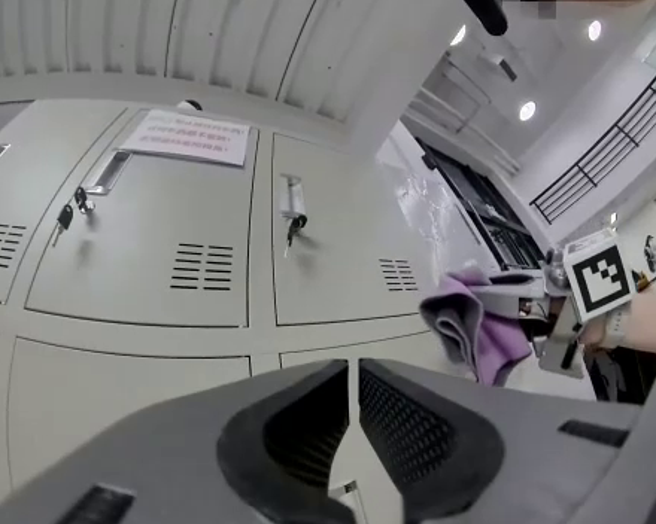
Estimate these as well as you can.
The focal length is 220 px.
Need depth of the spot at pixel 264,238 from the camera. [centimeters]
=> about 30.8 centimeters
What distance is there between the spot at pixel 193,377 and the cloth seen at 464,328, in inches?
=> about 11.4 inches
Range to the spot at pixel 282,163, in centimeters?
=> about 41.3 centimeters
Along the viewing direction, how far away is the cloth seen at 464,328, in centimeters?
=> about 22.6 centimeters
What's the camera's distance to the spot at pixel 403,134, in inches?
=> about 92.6 inches
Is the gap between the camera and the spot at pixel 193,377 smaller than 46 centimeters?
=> yep
